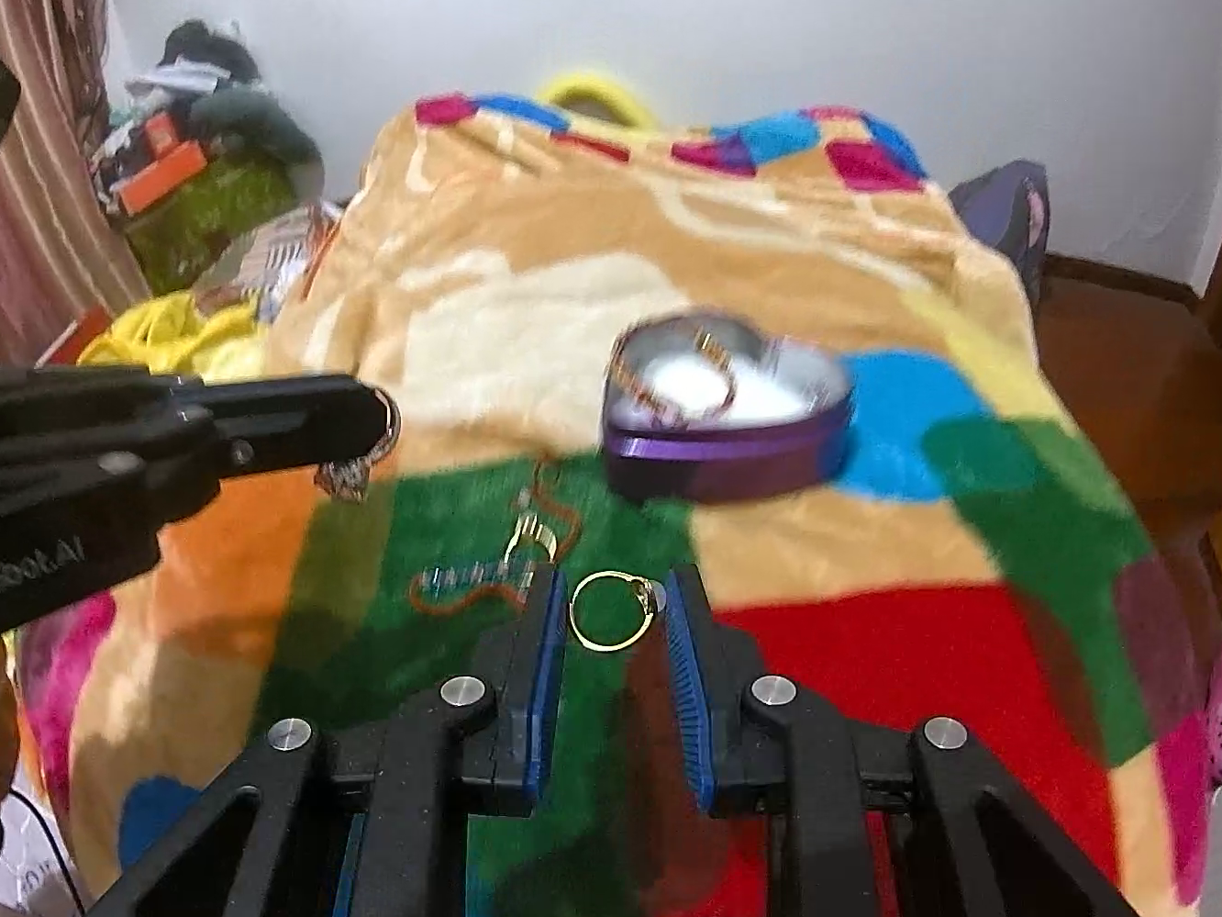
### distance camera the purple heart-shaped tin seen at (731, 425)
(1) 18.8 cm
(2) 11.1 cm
(1) 18.8 cm

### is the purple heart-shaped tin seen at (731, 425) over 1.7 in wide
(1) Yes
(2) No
(1) Yes

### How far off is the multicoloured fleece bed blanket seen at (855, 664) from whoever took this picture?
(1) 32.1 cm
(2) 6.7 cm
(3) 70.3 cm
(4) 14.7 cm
(4) 14.7 cm

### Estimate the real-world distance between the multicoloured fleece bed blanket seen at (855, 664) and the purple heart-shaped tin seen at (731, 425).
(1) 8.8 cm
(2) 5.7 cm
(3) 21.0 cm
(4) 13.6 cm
(1) 8.8 cm

